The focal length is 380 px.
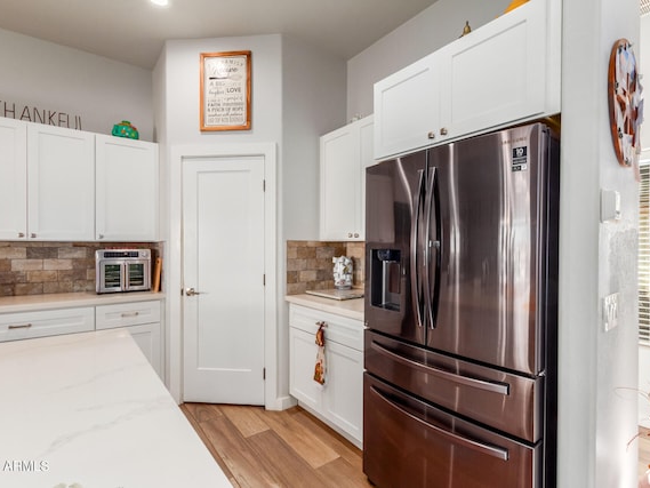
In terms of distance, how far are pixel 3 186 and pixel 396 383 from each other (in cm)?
300

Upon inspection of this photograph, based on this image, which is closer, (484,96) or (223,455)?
(484,96)

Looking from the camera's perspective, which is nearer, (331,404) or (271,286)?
(331,404)

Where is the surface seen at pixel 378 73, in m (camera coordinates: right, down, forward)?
(0.44, -1.40, 3.11)

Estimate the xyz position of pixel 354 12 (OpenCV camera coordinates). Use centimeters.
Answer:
(22, -168, 274)

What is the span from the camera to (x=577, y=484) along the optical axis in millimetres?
1268

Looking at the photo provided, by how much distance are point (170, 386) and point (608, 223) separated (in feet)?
10.2

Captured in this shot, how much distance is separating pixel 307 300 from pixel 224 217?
963mm

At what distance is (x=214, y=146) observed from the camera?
305 centimetres

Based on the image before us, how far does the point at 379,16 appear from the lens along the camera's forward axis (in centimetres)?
279

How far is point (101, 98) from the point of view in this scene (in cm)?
340

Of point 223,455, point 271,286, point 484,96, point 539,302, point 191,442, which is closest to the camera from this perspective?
point 191,442

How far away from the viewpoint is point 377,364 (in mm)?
1954

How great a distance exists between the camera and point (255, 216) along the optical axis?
3.05 metres

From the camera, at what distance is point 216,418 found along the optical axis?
2.85 m

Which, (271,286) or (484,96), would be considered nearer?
(484,96)

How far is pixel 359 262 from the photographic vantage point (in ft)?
10.7

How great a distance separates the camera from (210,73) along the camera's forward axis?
10.2 feet

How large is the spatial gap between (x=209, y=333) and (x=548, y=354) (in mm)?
2491

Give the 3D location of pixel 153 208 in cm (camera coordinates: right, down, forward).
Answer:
(-151, -31, 337)

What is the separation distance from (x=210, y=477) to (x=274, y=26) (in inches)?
121

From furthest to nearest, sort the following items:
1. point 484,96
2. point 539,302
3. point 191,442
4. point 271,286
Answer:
point 271,286, point 484,96, point 539,302, point 191,442

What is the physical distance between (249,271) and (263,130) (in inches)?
44.8
